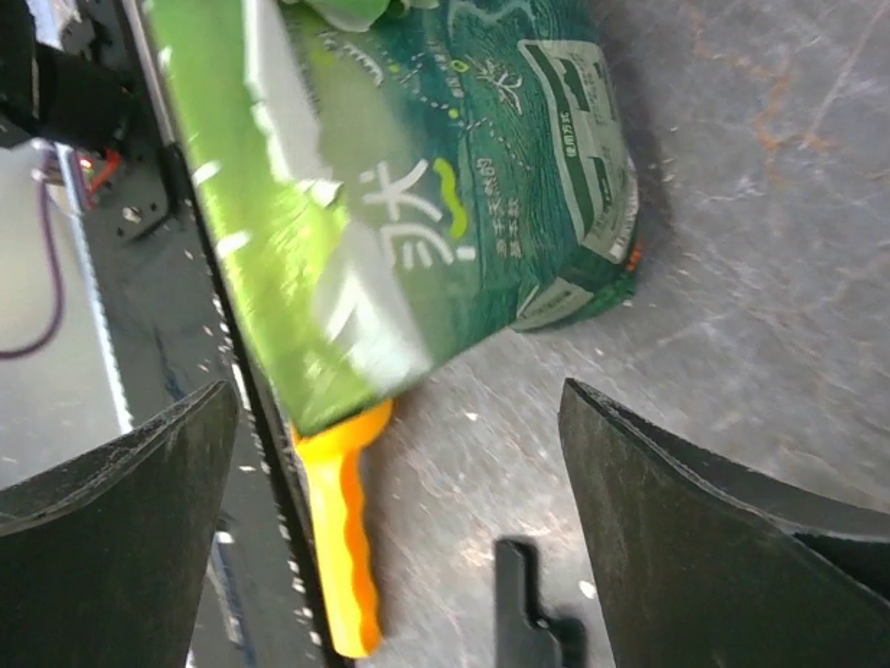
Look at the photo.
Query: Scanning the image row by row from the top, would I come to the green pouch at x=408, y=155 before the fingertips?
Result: yes
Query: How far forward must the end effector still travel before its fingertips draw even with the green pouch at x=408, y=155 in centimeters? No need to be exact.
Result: 6
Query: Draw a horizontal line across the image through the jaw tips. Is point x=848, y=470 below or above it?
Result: below
